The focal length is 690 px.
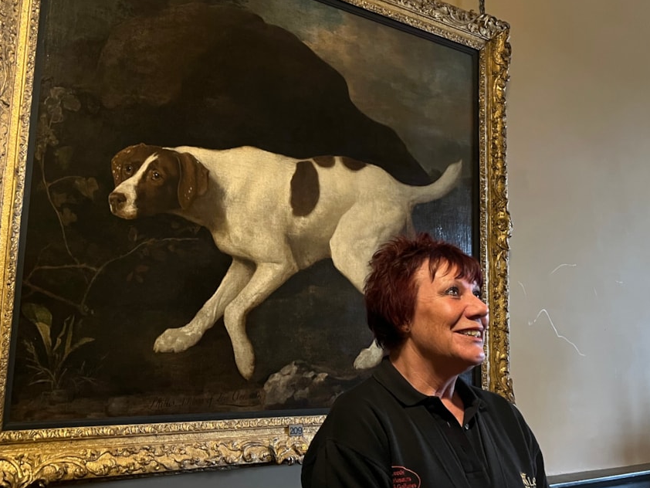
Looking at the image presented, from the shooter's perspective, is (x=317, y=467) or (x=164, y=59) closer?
(x=317, y=467)

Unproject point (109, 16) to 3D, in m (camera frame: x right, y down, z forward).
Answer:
(-0.60, -0.63, 1.85)

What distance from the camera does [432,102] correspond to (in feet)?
8.45

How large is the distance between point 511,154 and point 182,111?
151 centimetres

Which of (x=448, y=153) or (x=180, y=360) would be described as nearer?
(x=180, y=360)

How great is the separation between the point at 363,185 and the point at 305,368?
64 centimetres

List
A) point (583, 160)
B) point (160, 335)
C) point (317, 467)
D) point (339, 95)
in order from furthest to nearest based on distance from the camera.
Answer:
point (583, 160) → point (339, 95) → point (160, 335) → point (317, 467)

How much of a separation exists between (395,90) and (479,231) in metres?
0.62

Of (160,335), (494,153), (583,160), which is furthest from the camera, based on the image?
(583,160)

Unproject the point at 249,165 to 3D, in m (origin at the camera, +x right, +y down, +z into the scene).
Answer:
(-0.23, -0.24, 2.09)

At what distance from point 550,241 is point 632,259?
60 centimetres

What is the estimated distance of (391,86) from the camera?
8.05 ft

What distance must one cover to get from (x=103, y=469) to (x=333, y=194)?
108cm

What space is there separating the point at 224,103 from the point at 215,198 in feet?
0.97

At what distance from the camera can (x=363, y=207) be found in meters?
2.33

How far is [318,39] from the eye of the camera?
2.28 m

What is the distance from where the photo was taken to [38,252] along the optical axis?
1.67 m

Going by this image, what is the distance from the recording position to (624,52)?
11.7 feet

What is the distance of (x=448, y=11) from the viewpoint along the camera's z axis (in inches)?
104

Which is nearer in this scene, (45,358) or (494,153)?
(45,358)

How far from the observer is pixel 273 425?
204 centimetres

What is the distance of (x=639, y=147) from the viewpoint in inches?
138

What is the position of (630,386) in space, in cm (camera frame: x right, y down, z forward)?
(135, 63, 322)
